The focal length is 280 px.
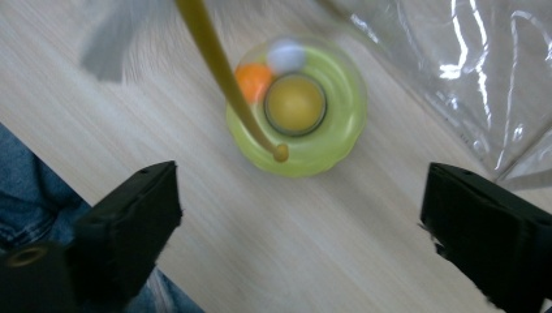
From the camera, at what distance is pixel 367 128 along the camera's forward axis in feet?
0.74

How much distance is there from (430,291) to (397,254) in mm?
44

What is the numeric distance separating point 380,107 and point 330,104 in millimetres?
77

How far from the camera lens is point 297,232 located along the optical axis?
0.759ft

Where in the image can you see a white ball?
[287,55]

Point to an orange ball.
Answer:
[251, 78]

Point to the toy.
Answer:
[297, 108]

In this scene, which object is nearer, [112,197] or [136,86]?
[112,197]

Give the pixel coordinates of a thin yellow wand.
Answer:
(224, 72)

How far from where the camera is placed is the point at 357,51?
21.7 cm

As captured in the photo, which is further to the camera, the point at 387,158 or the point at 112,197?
the point at 387,158

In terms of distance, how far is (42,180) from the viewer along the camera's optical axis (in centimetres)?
27.6

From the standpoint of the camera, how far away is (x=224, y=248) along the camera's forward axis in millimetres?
232

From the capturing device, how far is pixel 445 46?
0.22 meters

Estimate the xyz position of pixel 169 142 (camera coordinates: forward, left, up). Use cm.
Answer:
(22.2, 8.3, 1.0)

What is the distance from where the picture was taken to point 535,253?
5.9cm

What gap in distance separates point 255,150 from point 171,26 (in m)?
0.12

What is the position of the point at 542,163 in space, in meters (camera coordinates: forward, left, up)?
(0.230, -0.218, -0.006)

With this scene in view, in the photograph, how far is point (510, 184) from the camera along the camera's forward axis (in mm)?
231

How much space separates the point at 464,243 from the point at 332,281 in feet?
0.58
